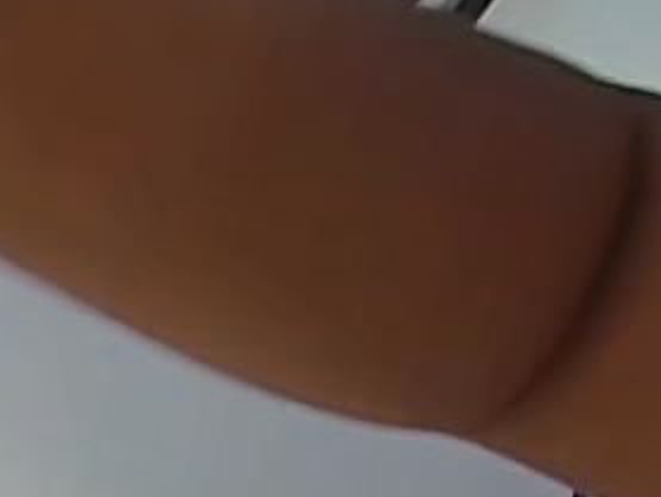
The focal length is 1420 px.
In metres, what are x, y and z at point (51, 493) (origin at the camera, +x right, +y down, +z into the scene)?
(-0.083, 0.073, 0.432)

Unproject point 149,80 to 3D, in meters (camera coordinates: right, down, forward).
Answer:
(-0.027, -0.025, 0.210)

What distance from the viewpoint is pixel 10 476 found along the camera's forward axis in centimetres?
42.8

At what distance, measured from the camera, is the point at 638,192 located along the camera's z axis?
30.6 cm

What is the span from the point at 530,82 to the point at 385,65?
0.173 feet

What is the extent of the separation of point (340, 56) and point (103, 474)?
21.3 cm

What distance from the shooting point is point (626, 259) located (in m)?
0.302

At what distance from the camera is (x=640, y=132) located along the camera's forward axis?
319 mm

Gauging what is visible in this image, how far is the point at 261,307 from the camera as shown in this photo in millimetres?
267

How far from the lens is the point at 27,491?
0.431m

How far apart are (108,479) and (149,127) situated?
0.235 m

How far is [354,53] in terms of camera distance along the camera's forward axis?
0.854 ft

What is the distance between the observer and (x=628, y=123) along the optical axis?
32.2cm

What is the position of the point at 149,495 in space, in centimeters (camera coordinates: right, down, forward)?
(-5.5, 7.5, 43.7)

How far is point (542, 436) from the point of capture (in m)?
0.322

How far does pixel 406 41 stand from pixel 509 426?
3.88 inches

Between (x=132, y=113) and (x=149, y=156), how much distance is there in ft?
0.036
